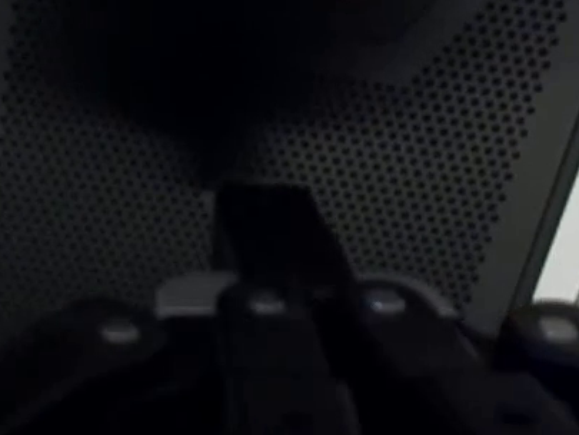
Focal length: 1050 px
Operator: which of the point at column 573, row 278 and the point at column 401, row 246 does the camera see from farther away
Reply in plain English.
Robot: Of the point at column 573, row 278 and the point at column 401, row 246, the one farther from the camera is the point at column 573, row 278.
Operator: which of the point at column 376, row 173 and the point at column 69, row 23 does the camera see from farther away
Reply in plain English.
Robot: Of the point at column 376, row 173 and the point at column 69, row 23, the one farther from the camera is the point at column 376, row 173.
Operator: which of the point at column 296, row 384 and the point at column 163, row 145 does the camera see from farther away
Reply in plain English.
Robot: Of the point at column 296, row 384 and the point at column 163, row 145, the one farther from the camera is the point at column 163, row 145.
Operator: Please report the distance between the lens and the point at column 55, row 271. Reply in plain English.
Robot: The z-distance from the camera to the point at column 55, row 271 is 19.4 centimetres.
